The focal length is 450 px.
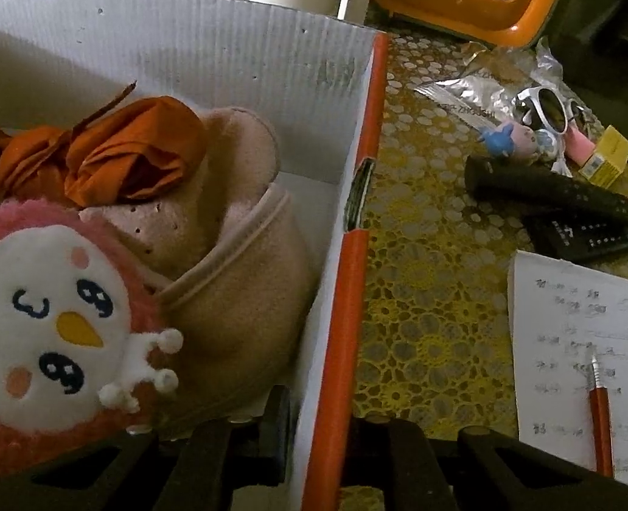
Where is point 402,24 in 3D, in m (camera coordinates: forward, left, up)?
(0.422, -0.091, 0.239)

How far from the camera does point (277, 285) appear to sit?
6.80 inches

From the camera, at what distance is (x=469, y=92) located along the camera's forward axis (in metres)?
0.339

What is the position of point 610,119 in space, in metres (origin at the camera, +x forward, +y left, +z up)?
(1.559, -1.237, 0.595)

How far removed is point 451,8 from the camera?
384 millimetres

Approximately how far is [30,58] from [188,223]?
6.37 inches

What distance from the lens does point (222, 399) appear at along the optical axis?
0.167 metres

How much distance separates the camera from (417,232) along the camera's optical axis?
0.883 feet

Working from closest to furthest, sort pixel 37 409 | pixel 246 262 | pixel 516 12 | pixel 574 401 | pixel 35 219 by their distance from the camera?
1. pixel 37 409
2. pixel 35 219
3. pixel 246 262
4. pixel 574 401
5. pixel 516 12

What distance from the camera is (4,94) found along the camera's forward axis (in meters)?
0.232

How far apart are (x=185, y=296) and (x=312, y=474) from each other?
0.306 feet

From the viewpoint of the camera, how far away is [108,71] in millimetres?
216

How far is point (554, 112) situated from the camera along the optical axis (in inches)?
12.90

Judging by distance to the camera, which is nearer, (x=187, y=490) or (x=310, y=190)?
(x=187, y=490)

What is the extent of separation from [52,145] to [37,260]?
92 millimetres

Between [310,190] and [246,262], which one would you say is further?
[310,190]

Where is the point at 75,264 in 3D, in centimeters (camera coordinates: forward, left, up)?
(12.1, 7.0, -0.2)

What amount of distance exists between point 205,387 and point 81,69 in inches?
7.36

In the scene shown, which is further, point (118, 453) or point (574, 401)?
point (574, 401)

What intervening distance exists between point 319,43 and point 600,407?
0.245m

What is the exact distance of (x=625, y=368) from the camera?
239 millimetres

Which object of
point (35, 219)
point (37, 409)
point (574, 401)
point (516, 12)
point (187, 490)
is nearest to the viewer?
point (187, 490)

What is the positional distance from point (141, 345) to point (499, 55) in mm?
393
